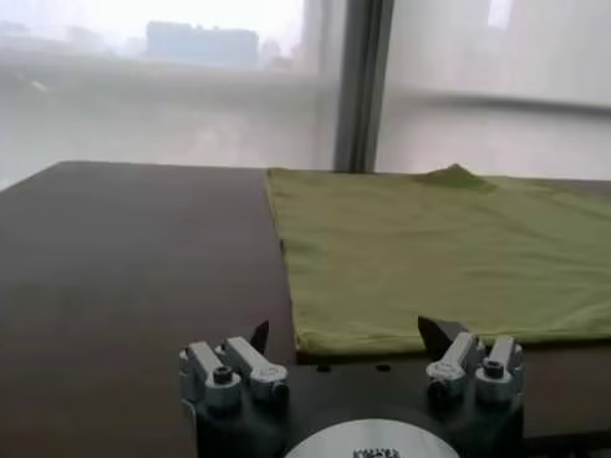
what is distance between the spot at x=344, y=212 and the spot at x=396, y=314
[mm] Use a full sentence.
Answer: The spot at x=396, y=314 lies at a distance from the spot at x=344, y=212 of about 222 millimeters.
Tell me how far into the scene the spot at x=396, y=314 sits, measured from the camera. [mm] Use a full sentence.
Answer: The depth at the spot at x=396, y=314 is 325 millimeters.
Check whether the distance from the camera to the spot at x=154, y=352 exceeds 200 millimeters.
Answer: Yes
What's the distance from my viewpoint to the spot at x=344, y=212 in mm? Use a full sentence.
Answer: Relative to the camera, the spot at x=344, y=212 sits at a depth of 527 millimeters.
ok so the spot at x=9, y=214 and the spot at x=285, y=84, which one is further away from the camera in this shot
Use a full sentence.
Answer: Between the spot at x=9, y=214 and the spot at x=285, y=84, the object deeper in the scene is the spot at x=285, y=84.
The spot at x=558, y=235 to the spot at x=154, y=352, how far in mm? Use a full sentence.
Answer: The vector from the spot at x=558, y=235 to the spot at x=154, y=352 has a length of 484 millimeters.
Give me the depth of the spot at x=294, y=42. [mm] Use a full sentence.
Answer: Along the camera's viewing axis, the spot at x=294, y=42 is 819 millimeters out.
